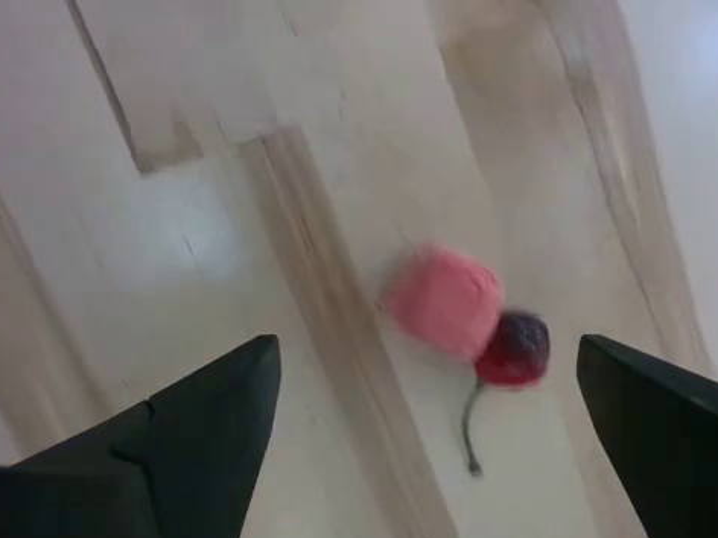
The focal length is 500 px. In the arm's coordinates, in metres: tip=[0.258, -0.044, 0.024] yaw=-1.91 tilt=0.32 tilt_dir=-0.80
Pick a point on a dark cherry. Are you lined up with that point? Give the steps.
Dark cherry: pixel (516, 350)
Where the gripper would land: (429, 343)
Error right in the picture ~ 0.024 m
Error up in the picture ~ -0.003 m
Picture right, in the arm's axes = (cos(yaw), sin(yaw)) = (cos(-1.91), sin(-1.91)) = (-0.333, -0.943)
Picture up, in the arm's axes = (-sin(yaw), cos(yaw)) = (0.943, -0.333)
Move = error right * picture right + error up * picture up = 0.024 * (-0.333, -0.943) + (-0.003) * (0.943, -0.333) = (-0.011, -0.022) m
Target = tip + move = (0.258, -0.044) + (-0.011, -0.022) = (0.247, -0.066) m
Length of the move = sqrt((-0.011)**2 + (-0.022)**2) = 0.025 m
Lined up (within 0.02 m)? 0.025 >= 0.02, so no
